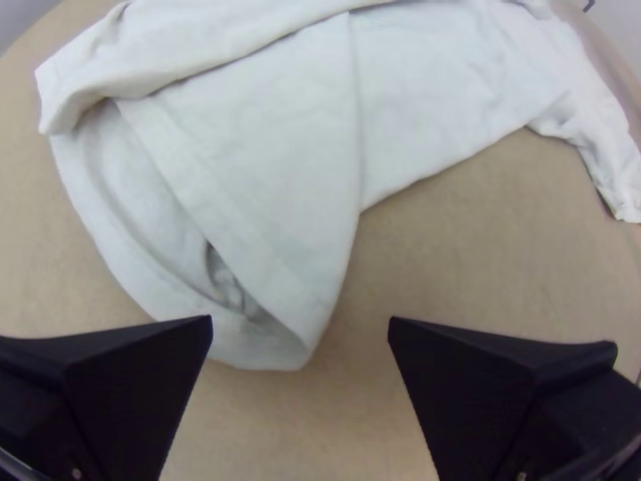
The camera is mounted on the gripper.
<question>Can you tell me which is farther away, the spot at pixel x=115, y=305 or the spot at pixel x=134, y=110?
(A) the spot at pixel x=115, y=305 (B) the spot at pixel x=134, y=110</question>
<answer>B</answer>
<question>Between the spot at pixel x=48, y=151 and the spot at pixel x=486, y=409, what's closest to the camera?
(A) the spot at pixel x=48, y=151 (B) the spot at pixel x=486, y=409</question>
<answer>B</answer>
<question>I need to know: is the spot at pixel x=213, y=103 over 90 millimetres from the camera?
(A) No (B) Yes</question>
<answer>B</answer>
<question>What's the depth to the spot at pixel x=274, y=155?
(A) 158 millimetres (B) 232 millimetres (C) 107 millimetres</question>
<answer>A</answer>
<question>Can you tell how far the spot at pixel x=221, y=57 is from the camera?
(A) 341 millimetres (B) 167 millimetres</question>
<answer>B</answer>
<question>how far the spot at pixel x=221, y=57 from the spot at pixel x=486, y=409
(A) 134 millimetres (B) 219 millimetres</question>
<answer>B</answer>
